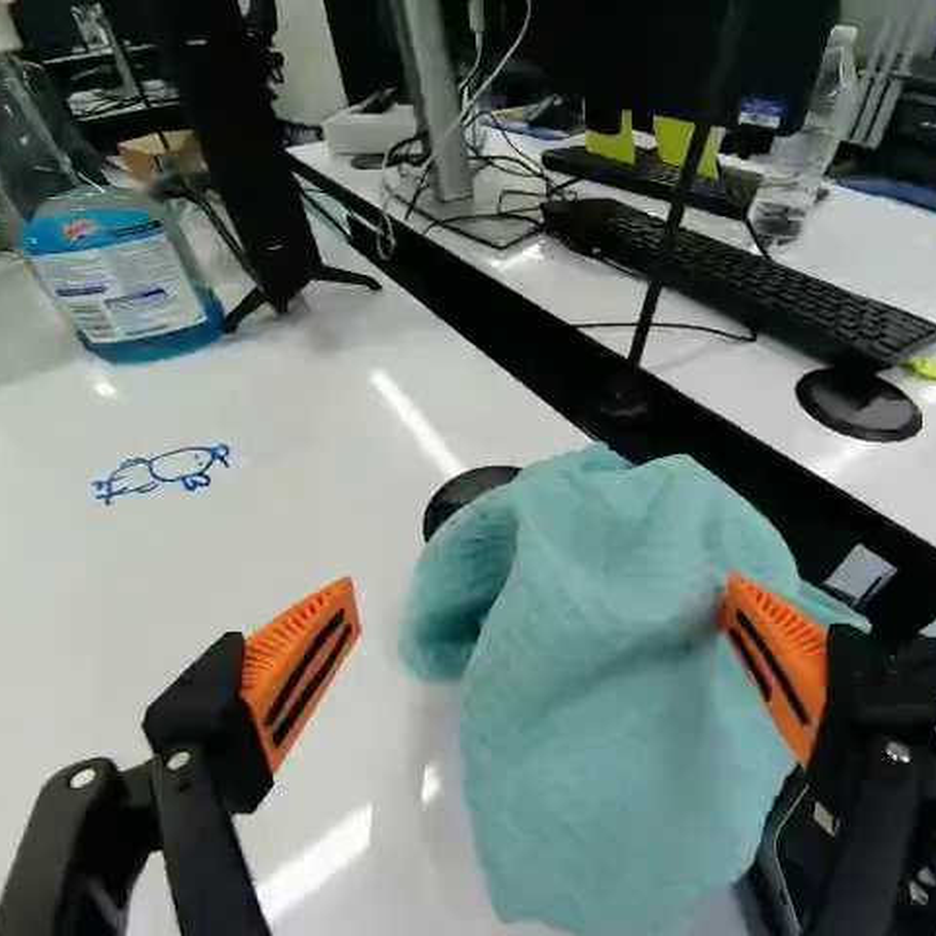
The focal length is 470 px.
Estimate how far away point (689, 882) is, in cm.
14.6
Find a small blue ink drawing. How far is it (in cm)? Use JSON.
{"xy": [139, 476], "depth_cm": 31.4}
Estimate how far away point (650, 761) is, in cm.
15.2
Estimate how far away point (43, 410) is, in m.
0.359
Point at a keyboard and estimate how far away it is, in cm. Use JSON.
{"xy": [849, 330], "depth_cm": 38.4}
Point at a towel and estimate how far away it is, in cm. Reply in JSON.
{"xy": [628, 761], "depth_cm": 15.1}
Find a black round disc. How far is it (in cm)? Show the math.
Position in the image: (855, 404)
Opposite edges: (797, 392), (921, 417)
Apparent size = sqrt((921 - 797)^2 + (417 - 392)^2) = 126 px
Actual size ≈ 9.1 cm
Distance = focal length * actual size / apparent size = 470 * 9.1 / 126 = 33.9 cm
